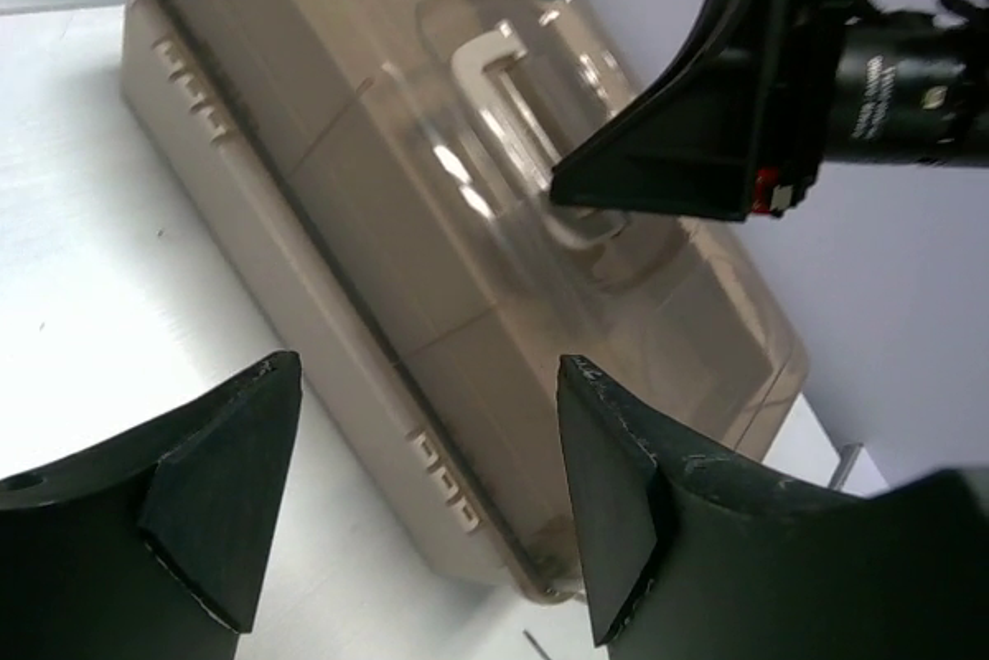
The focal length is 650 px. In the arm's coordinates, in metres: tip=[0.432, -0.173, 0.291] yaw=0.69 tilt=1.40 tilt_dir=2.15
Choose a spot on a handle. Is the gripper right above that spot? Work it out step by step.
Handle: pixel (503, 98)
Going straight down, the gripper lands at: (162, 517)
Error right in the image ≈ 0.070 m
Error up in the image ≈ 0.165 m
Image right, in the arm's axes = (cos(yaw), sin(yaw)) = (cos(0.69), sin(0.69)) = (0.771, 0.637)
Image up, in the arm's axes = (-sin(yaw), cos(yaw)) = (-0.637, 0.771)
Move = error right * image right + error up * image up = 0.070 * (0.771, 0.637) + 0.165 * (-0.637, 0.771) = (-0.051, 0.172) m
New position = tip + move = (0.432, -0.173) + (-0.051, 0.172) = (0.381, -0.001) m
Length of the move = sqrt((-0.051)^2 + 0.172^2) = 0.179 m
Lined up (within 0.02 m)? 0.179 >= 0.02, so no
